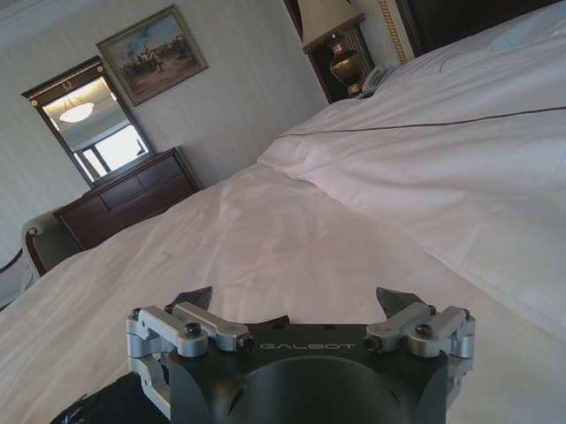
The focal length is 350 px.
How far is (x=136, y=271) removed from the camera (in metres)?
0.82

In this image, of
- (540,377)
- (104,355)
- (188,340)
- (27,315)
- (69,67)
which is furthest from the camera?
(69,67)

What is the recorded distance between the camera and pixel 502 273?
0.763 ft

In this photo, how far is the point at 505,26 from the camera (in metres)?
1.16

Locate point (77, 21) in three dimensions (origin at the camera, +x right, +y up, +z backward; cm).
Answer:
(-176.6, 171.2, -301.8)

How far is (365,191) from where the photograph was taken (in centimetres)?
47.6

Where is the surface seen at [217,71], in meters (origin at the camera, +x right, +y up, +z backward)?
(-0.589, 1.386, -3.319)

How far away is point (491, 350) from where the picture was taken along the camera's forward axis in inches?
8.88

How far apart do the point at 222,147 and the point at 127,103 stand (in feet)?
3.14

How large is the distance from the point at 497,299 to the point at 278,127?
342.2 centimetres

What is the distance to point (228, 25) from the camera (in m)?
3.25

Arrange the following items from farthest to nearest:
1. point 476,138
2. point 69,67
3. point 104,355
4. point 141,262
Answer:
point 69,67 → point 141,262 → point 104,355 → point 476,138

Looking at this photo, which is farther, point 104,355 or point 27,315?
point 27,315

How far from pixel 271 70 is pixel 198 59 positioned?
707 mm

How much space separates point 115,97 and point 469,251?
353.4 cm

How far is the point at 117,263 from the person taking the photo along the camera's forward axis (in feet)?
3.24

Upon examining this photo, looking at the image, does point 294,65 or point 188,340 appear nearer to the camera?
point 188,340

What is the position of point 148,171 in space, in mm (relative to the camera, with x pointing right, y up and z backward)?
(-1121, 379, -2979)

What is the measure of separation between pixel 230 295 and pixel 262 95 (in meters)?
3.22

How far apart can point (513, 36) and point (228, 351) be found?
1.28 meters

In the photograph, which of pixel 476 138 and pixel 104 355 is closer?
pixel 476 138

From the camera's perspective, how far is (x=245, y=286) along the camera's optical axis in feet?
1.60

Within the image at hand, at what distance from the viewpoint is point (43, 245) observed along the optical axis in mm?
2786
